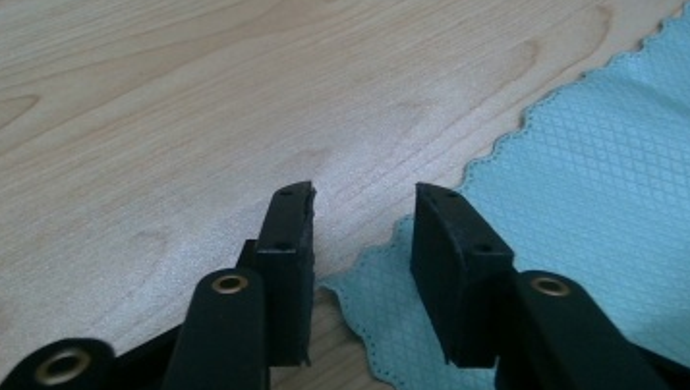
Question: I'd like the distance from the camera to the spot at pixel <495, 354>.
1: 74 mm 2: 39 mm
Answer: 1: 74 mm

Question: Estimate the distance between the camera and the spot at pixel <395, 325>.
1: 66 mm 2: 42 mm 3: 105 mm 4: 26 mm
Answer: 3: 105 mm

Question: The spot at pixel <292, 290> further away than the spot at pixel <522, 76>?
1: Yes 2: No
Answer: 2: No

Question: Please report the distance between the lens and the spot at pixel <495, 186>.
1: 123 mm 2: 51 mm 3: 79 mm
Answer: 1: 123 mm

